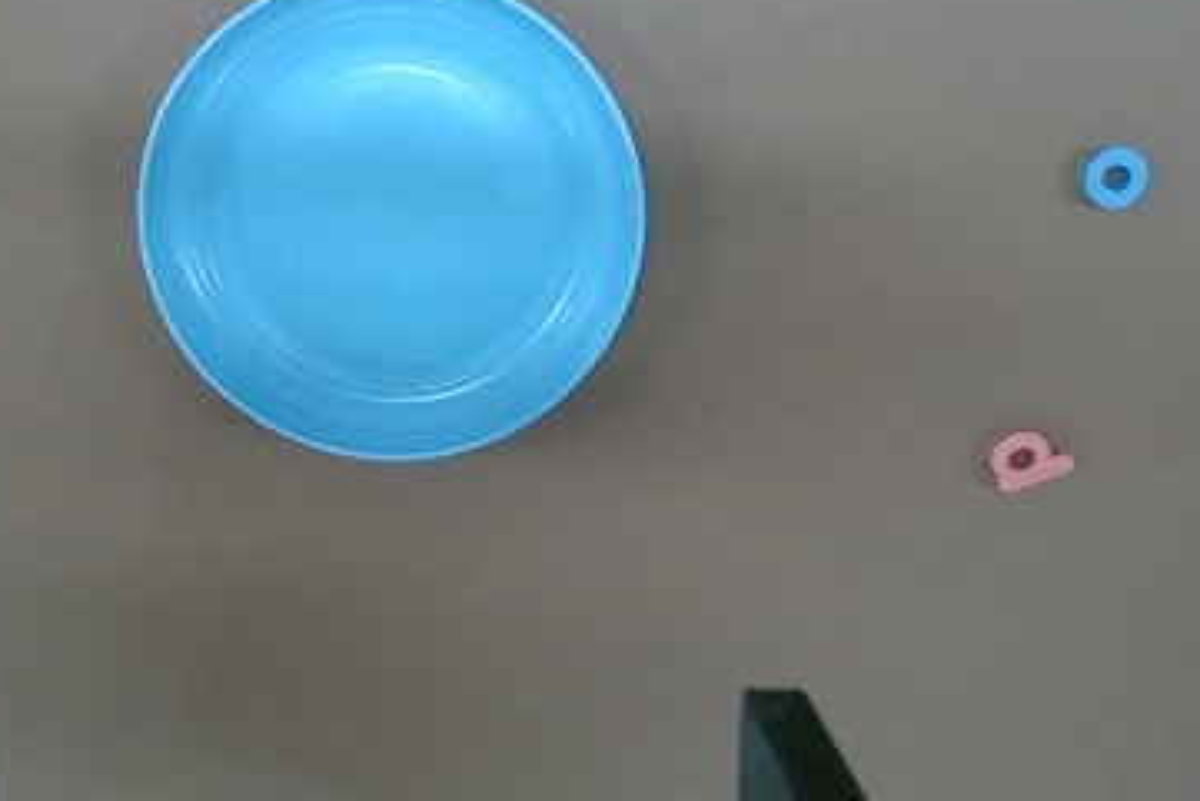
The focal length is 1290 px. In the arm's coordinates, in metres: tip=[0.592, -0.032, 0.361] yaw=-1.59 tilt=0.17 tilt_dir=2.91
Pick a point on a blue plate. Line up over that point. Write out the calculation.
Blue plate: pixel (387, 174)
Going straight down, the gripper lands at: (451, 155)
Error right in the image ≈ -0.026 m
Error up in the image ≈ -0.007 m
Image right, in the arm's axes = (cos(yaw), sin(yaw)) = (cos(-1.59), sin(-1.59)) = (-0.019, -1.000)
Image up, in the arm's axes = (-sin(yaw), cos(yaw)) = (1.000, -0.019)
Move = error right · image right + error up · image up = -0.026 · (-0.019, -1.000) + (-0.007) · (1.000, -0.019) = (-0.007, 0.026) m
Target = tip + move = (0.592, -0.032) + (-0.007, 0.026) = (0.585, -0.006) m
Length of the move = √((-0.007)² + 0.026²) = 0.027 m
Already lined up (within 0.02 m)? 0.027 ≥ 0.02, so no
